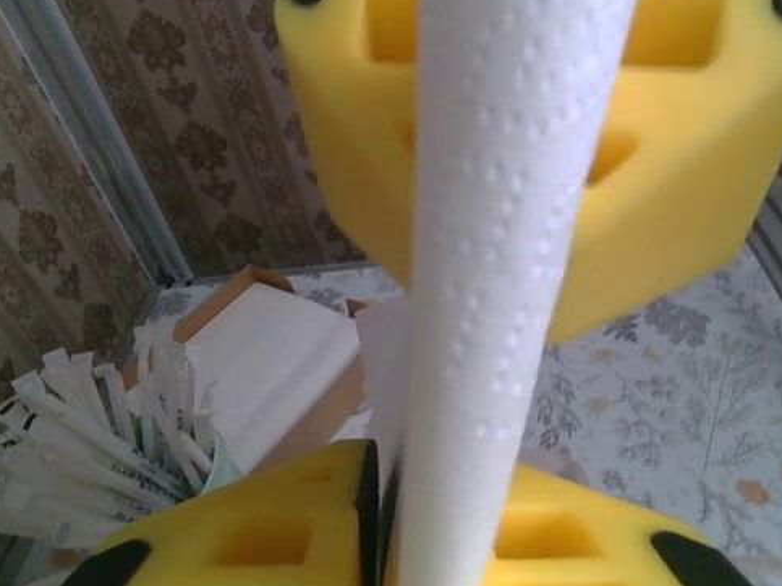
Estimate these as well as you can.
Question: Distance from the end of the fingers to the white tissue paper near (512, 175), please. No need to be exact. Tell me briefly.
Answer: Estimated at 7 centimetres.

